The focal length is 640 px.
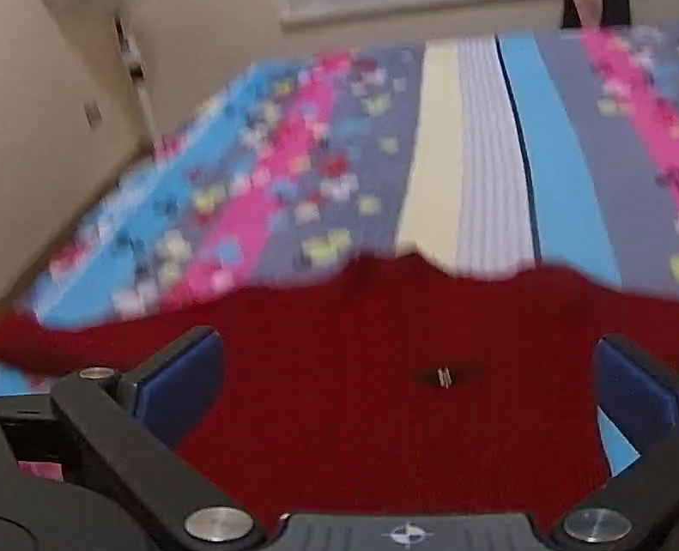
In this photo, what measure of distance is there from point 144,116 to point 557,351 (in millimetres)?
2208

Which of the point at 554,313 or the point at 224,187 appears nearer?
the point at 554,313

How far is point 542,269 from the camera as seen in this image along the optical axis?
2.488ft

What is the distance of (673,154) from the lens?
98.6cm

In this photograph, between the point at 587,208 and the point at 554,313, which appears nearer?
the point at 554,313

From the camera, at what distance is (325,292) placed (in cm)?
81.5

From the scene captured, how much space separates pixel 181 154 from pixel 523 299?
2.968ft

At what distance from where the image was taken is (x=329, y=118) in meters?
1.390

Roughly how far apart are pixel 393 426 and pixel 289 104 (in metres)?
1.062

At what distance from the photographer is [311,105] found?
148.5cm

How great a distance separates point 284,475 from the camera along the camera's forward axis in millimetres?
600

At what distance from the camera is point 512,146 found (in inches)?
44.01

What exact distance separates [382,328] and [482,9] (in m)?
1.727

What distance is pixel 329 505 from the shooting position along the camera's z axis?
0.560m

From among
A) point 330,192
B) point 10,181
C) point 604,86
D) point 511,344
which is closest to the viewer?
point 511,344

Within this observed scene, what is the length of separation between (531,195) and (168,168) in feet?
2.481

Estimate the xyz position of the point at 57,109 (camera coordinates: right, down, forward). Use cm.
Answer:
(-103.2, -56.3, 211.1)

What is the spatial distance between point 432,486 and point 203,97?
2.163 meters

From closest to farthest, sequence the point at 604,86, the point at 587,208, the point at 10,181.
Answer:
the point at 587,208 < the point at 604,86 < the point at 10,181

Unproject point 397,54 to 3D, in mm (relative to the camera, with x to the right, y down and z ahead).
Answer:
(155, -614, 1715)

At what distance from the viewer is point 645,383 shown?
9.8 cm

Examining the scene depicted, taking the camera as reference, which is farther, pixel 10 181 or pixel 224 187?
pixel 10 181

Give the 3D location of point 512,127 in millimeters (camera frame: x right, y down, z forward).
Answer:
(331, -283, 1185)
